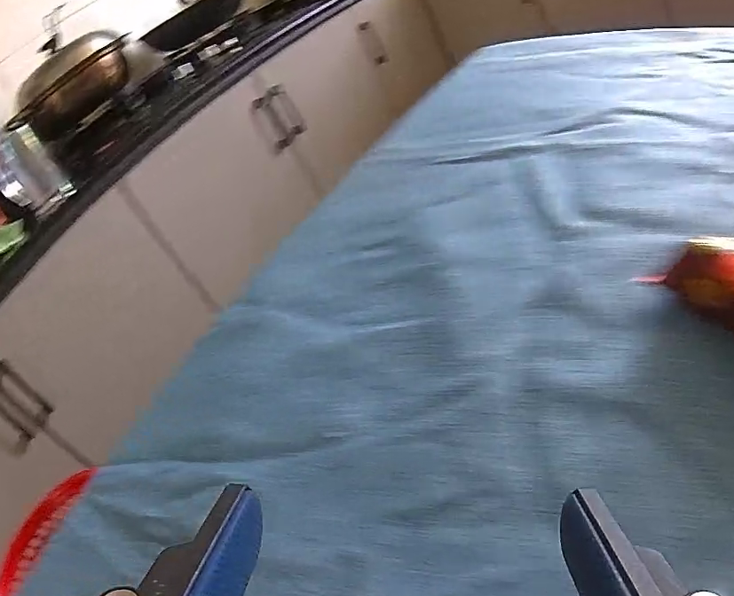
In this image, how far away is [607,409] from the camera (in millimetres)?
190

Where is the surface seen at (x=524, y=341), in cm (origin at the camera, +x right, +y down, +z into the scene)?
(7.0, 1.9, 23.4)

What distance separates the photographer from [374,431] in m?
0.233

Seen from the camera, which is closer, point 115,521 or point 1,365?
point 115,521

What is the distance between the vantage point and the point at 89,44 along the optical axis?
3.168ft

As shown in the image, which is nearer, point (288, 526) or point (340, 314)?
point (288, 526)

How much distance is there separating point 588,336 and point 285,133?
1057 millimetres

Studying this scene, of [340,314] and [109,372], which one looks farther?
[109,372]

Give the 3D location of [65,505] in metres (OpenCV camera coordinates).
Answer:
(-0.290, 0.187, 0.431)

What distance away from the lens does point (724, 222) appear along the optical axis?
23.2cm

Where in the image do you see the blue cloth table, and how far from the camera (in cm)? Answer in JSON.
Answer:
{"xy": [419, 403], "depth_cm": 23.3}

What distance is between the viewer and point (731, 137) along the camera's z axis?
279mm

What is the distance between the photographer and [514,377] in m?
0.222

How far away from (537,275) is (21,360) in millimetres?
814

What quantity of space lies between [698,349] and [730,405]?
0.030 metres

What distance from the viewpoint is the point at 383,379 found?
25.4 cm

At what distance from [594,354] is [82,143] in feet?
3.944

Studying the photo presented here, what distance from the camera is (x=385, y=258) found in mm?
330
